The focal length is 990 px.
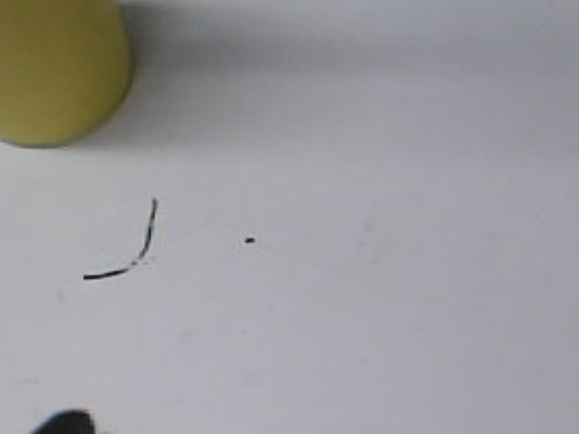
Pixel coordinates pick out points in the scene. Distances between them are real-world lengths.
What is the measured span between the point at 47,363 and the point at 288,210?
3.67 inches

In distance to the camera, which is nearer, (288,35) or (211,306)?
(211,306)

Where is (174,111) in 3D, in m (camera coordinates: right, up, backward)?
(-0.042, 0.039, -0.371)

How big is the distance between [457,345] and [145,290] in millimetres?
106

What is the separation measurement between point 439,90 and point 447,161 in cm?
3.0

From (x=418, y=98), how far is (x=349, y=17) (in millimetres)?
45

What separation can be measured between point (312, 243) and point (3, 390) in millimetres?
110

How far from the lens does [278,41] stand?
381mm

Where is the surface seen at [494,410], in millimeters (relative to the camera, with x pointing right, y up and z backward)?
(66, -62, -317)

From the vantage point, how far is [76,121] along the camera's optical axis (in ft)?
1.176

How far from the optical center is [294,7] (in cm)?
38.7

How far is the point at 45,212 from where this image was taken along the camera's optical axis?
0.356 m

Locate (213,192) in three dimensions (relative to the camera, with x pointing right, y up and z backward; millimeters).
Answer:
(-27, 9, -356)

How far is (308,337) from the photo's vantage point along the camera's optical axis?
1.087 ft

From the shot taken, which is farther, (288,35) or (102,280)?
(288,35)

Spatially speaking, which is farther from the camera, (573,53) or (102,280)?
(573,53)

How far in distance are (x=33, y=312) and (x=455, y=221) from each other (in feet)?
0.476

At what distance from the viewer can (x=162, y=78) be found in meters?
0.377

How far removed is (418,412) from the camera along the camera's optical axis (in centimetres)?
31.8

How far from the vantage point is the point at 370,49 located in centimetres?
37.8

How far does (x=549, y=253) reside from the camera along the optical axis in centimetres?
33.8
